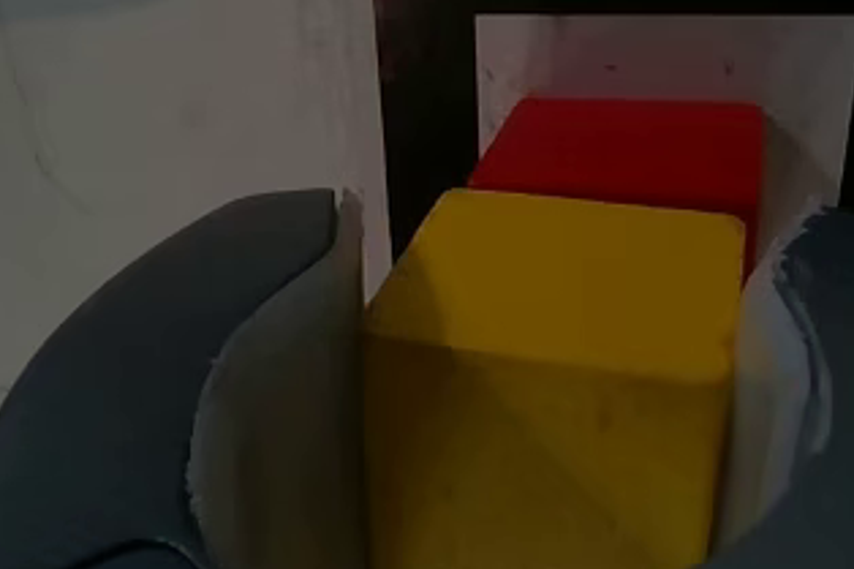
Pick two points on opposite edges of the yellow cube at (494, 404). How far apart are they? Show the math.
Physical size: about 3.6 cm
Opposite edges: (364, 394), (727, 424)
Size in the image = sqrt((727 - 364)^2 + (424 - 394)^2) = 364 px
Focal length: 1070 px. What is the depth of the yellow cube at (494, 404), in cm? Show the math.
Depth = focal length * physical size / size in the image = 1070 * 3.6 / 364 = 10.6 cm
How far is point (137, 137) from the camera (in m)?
0.216
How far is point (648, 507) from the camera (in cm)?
10.4
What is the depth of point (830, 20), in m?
0.164
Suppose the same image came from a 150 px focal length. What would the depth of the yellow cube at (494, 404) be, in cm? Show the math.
Depth = focal length * physical size / size in the image = 150 * 3.6 / 364 = 1.5 cm
